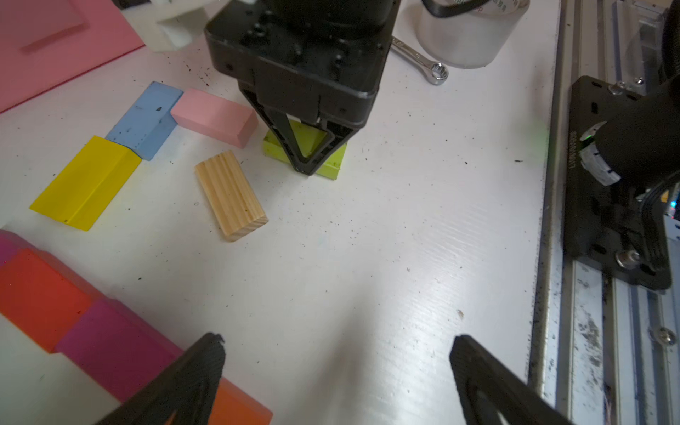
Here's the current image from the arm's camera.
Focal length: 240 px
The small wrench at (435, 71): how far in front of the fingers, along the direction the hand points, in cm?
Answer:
approximately 21.1 cm
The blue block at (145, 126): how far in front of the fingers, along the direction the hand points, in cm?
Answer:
approximately 12.7 cm
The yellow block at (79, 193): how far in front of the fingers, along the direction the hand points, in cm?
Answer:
approximately 8.4 cm
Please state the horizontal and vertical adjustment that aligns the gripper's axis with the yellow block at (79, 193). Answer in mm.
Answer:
left: 174 mm; up: 26 mm
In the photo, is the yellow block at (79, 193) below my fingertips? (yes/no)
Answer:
no
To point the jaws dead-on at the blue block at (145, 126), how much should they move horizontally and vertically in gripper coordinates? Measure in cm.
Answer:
left: 14.8 cm; up: 6.0 cm
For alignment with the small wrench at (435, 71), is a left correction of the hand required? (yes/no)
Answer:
no
